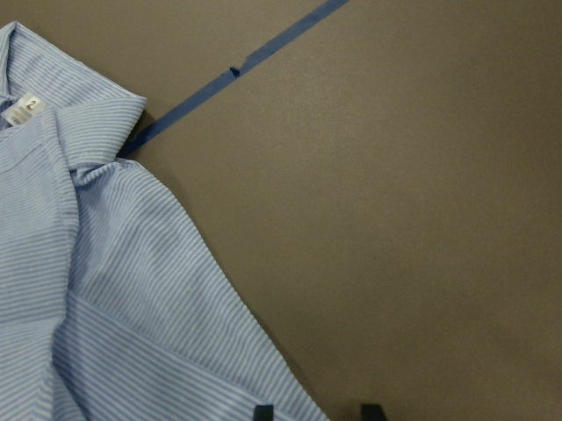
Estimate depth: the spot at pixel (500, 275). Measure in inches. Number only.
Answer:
6
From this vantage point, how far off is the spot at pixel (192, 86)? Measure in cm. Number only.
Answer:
24
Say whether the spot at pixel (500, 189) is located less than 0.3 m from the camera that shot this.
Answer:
Yes.
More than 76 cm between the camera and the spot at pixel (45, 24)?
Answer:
No.
